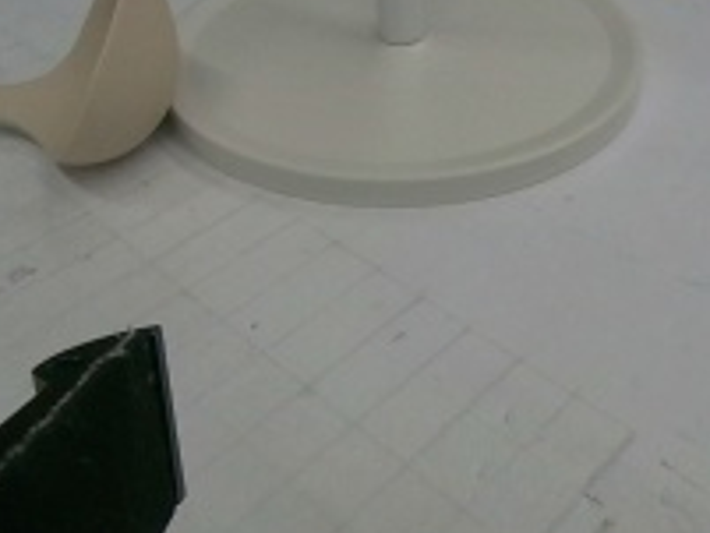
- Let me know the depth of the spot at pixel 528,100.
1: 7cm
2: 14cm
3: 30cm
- 3
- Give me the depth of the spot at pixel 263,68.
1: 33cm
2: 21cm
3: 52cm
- 1
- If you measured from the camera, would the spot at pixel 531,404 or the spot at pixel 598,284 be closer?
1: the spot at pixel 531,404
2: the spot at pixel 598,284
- 1
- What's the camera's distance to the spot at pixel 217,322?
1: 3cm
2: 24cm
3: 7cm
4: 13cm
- 2
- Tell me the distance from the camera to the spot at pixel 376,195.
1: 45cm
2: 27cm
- 2
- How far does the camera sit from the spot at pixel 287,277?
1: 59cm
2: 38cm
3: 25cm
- 3
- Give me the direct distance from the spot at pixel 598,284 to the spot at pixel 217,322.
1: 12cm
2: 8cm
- 1
